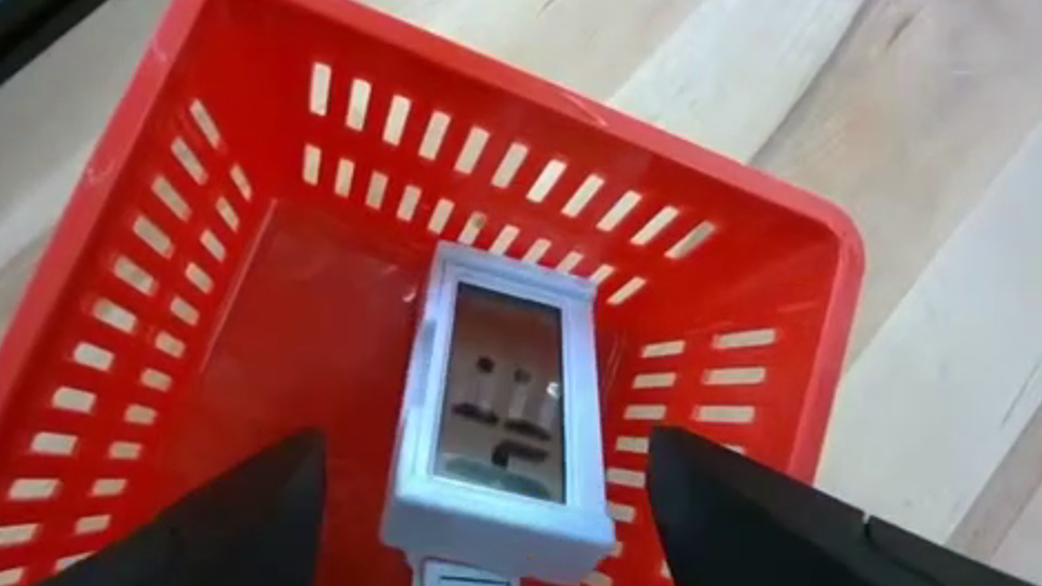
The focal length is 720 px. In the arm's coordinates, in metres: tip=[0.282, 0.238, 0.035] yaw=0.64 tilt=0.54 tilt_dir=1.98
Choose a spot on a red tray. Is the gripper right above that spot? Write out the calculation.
Red tray: at (245, 167)
Spot straight below the gripper: (489, 451)
Gap right in the image ≈ -0.043 m
Gap up in the image ≈ 0.054 m
Image right, in the arm's axes = (cos(yaw), sin(yaw)) = (cos(0.64), sin(0.64)) = (0.802, 0.597)
Image up, in the arm's axes = (-sin(yaw), cos(yaw)) = (-0.597, 0.802)
Move = gap right × image right + gap up × image up = -0.043 × (0.802, 0.597) + 0.054 × (-0.597, 0.802) = (-0.067, 0.018) m
Target = tip + move = (0.282, 0.238) + (-0.067, 0.018) = (0.215, 0.256) m
Length of the move = √((-0.067)² + 0.018²) = 0.069 m
Lined up (within 0.02 m)? 0.069 ≥ 0.02, so no
